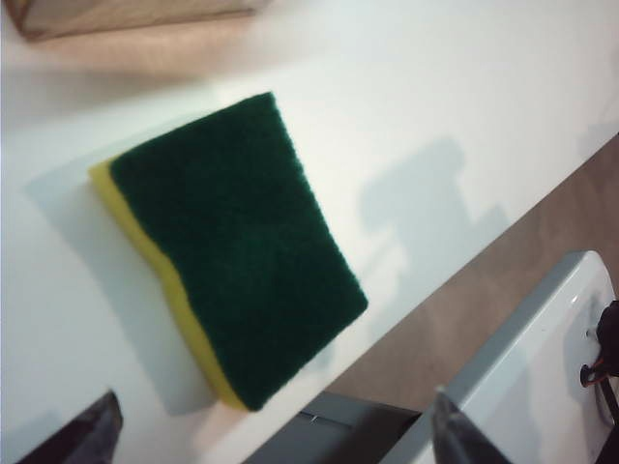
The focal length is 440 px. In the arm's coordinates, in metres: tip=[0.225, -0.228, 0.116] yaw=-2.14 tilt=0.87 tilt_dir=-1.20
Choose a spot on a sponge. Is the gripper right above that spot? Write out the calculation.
Sponge: at (232, 242)
Going straight down, the gripper lands at: (155, 360)
Error right in the picture ~ 0.016 m
Error up in the picture ~ 0.044 m
Picture right, in the arm's axes = (cos(yaw), sin(yaw)) = (cos(-2.14), sin(-2.14)) = (-0.539, -0.842)
Picture up, in the arm's axes = (-sin(yaw), cos(yaw)) = (0.842, -0.539)
Move = error right * picture right + error up * picture up = 0.016 * (-0.539, -0.842) + 0.044 * (0.842, -0.539) = (0.028, -0.037) m
Goal = tip + move = (0.225, -0.228) + (0.028, -0.037) = (0.253, -0.265) m
Distance to move = sqrt(0.028**2 + (-0.037)**2) = 0.046 m
Lined up (within 0.02 m)? 0.046 >= 0.02, so no
